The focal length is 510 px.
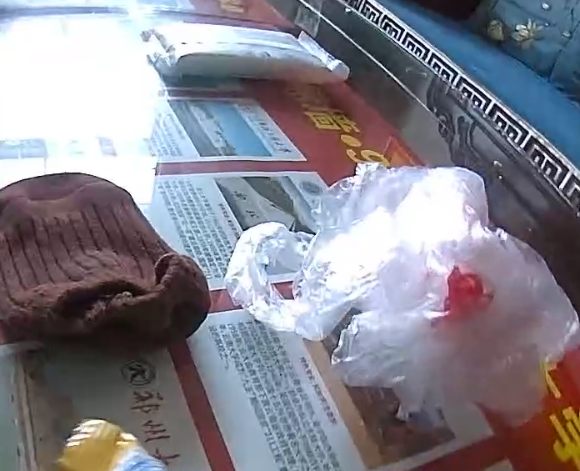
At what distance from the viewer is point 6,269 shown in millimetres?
144

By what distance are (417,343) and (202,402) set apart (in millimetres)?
65

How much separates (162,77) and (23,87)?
8.7 cm

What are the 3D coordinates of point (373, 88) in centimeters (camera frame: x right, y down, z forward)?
(7.1, -12.3, 41.1)

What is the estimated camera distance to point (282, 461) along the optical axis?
13.6cm

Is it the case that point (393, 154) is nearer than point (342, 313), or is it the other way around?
point (342, 313)

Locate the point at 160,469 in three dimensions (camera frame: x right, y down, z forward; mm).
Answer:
(-28, 50, 100)

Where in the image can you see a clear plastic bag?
[422,293]

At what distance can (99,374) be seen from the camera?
14.0 centimetres

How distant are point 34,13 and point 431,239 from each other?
40.1cm

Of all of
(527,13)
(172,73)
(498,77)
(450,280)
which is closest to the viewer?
(450,280)

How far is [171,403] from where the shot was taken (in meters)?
0.140

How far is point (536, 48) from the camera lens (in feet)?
4.241

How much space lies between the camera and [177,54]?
1.013 feet

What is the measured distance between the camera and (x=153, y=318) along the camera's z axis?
0.453 feet

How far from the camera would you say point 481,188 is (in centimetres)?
15.8

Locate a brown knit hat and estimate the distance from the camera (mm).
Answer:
[81, 268], 150 mm

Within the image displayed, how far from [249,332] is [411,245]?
0.063 metres

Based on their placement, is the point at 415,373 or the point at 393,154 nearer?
the point at 415,373
